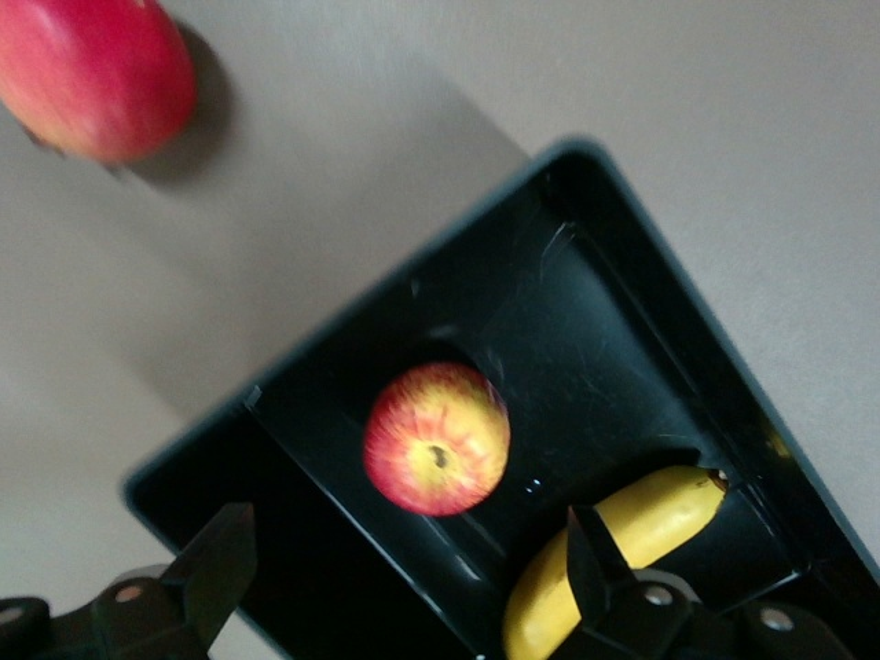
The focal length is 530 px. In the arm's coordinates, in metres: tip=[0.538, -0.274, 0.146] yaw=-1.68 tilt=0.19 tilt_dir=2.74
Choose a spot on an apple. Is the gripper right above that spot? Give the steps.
Apple: pixel (437, 426)
Spot straight below the gripper: (432, 418)
Error right in the image ≈ 0.003 m
Error up in the image ≈ -0.005 m
Image right, in the arm's axes = (cos(yaw), sin(yaw)) = (cos(-1.68), sin(-1.68)) = (-0.109, -0.994)
Image up, in the arm's axes = (-sin(yaw), cos(yaw)) = (0.994, -0.109)
Move = error right × image right + error up × image up = 0.003 × (-0.109, -0.994) + (-0.005) × (0.994, -0.109) = (-0.005, -0.002) m
Target = tip + move = (0.538, -0.274) + (-0.005, -0.002) = (0.533, -0.276) m
Distance to move = √((-0.005)² + (-0.002)²) = 0.005 m
Lined up (within 0.02 m)? 0.005 < 0.02, so yes
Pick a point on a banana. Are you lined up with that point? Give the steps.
Banana: pixel (652, 516)
Spot straight below the gripper: (432, 418)
Error right in the image ≈ 0.117 m
Error up in the image ≈ -0.072 m
Image right, in the arm's axes = (cos(yaw), sin(yaw)) = (cos(-1.68), sin(-1.68)) = (-0.109, -0.994)
Image up, in the arm's axes = (-sin(yaw), cos(yaw)) = (0.994, -0.109)
Move = error right × image right + error up × image up = 0.117 × (-0.109, -0.994) + (-0.072) × (0.994, -0.109) = (-0.084, -0.108) m
Target = tip + move = (0.538, -0.274) + (-0.084, -0.108) = (0.454, -0.382) m
Distance to move = √((-0.084)² + (-0.108)²) = 0.137 m
Lined up (within 0.02 m)? 0.137 ≥ 0.02, so no
